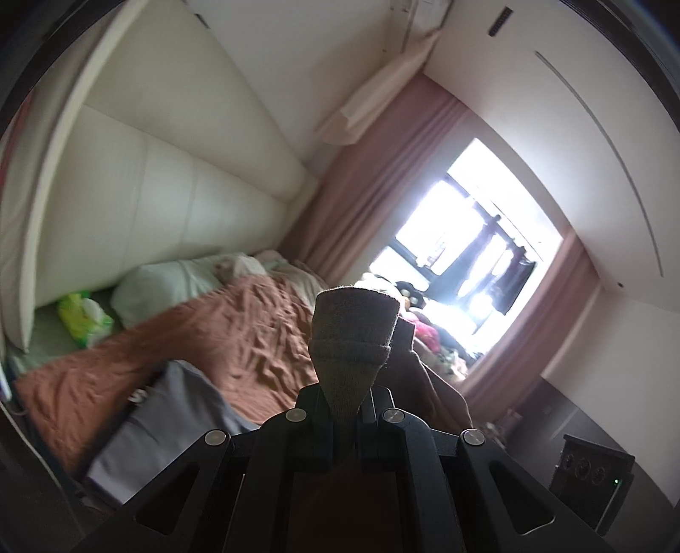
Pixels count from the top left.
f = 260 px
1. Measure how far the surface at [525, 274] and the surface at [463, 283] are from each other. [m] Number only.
0.66
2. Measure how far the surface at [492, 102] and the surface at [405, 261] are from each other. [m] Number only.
1.69
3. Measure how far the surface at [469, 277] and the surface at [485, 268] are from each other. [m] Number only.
0.19
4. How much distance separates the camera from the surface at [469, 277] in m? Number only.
2.29
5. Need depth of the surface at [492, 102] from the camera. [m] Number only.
1.16
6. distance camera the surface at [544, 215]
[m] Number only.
1.72
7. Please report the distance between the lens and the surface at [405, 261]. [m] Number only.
2.51
